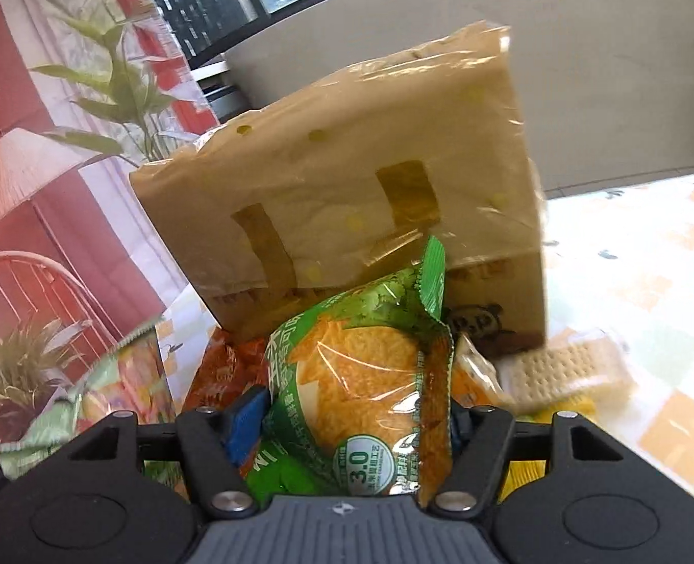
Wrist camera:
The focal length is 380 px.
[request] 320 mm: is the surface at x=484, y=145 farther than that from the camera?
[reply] No.
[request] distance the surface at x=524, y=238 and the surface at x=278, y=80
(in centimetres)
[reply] 144.6 cm
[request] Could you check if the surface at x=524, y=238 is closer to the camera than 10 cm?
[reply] No.
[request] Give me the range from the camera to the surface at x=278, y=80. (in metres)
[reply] Roughly 1.355 m.
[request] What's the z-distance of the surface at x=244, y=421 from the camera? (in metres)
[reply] Depth: 0.106 m.
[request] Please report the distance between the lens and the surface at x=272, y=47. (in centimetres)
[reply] Somewhere near 127.7 cm.
